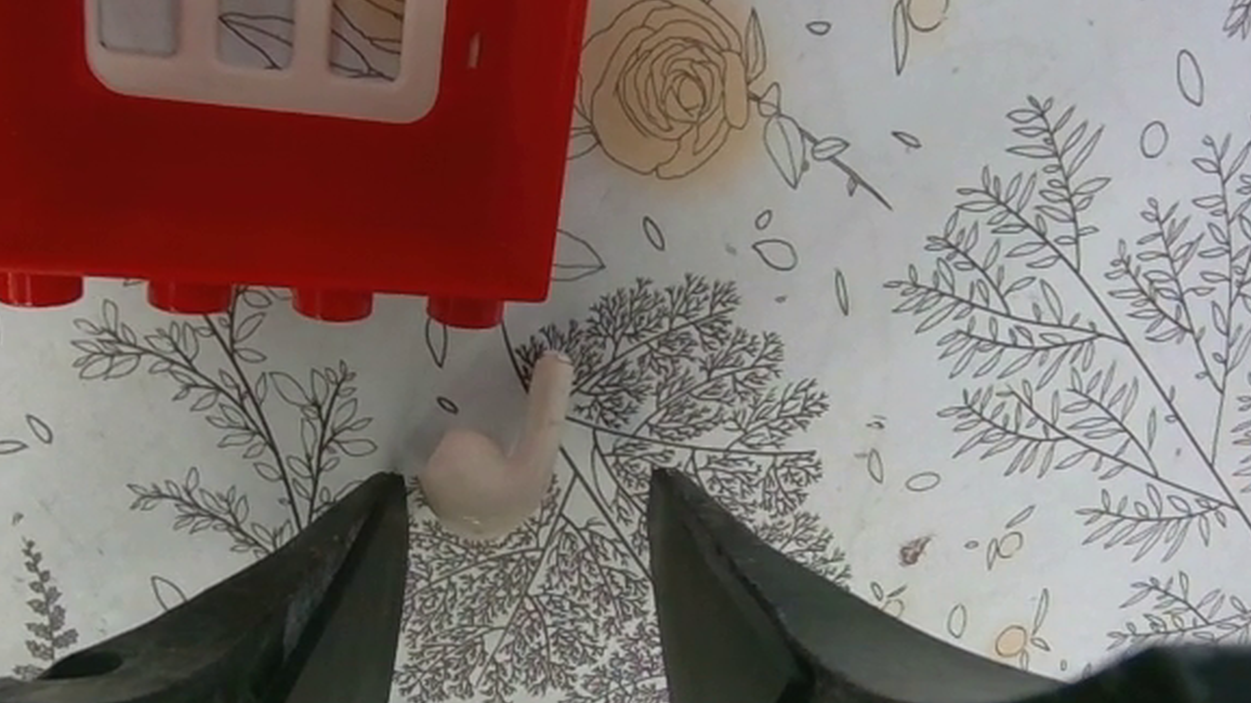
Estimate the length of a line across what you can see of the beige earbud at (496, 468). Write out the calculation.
Actual size: about 2.8 cm
Endpoints: (438, 516), (568, 410)
Size in the image = sqrt((568 - 438)^2 + (516 - 410)^2) = 168 px
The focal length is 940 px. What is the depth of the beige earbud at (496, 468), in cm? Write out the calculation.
Distance = focal length * actual size / size in the image = 940 * 2.8 / 168 = 15.7 cm
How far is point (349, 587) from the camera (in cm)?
10.2
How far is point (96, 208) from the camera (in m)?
0.104
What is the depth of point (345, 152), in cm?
12.3
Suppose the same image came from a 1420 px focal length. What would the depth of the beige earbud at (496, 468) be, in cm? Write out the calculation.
Distance = focal length * actual size / size in the image = 1420 * 2.8 / 168 = 23.7 cm
